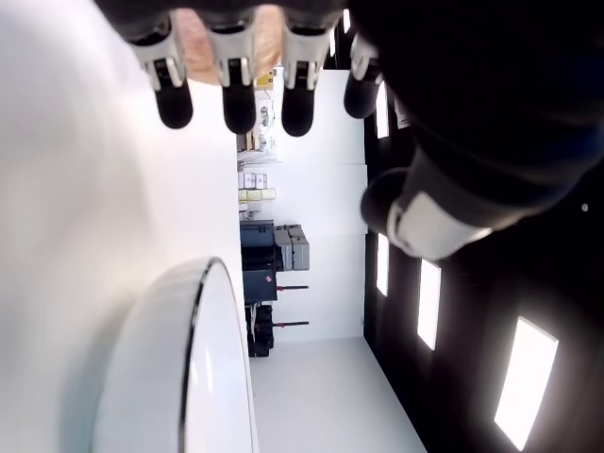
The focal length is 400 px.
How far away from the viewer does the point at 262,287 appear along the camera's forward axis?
448.3 cm

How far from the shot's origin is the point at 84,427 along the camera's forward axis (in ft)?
0.305

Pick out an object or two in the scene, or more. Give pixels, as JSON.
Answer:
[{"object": "apple", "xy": [200, 52]}]

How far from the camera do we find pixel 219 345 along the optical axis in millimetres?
199

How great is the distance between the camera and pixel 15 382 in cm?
6.4
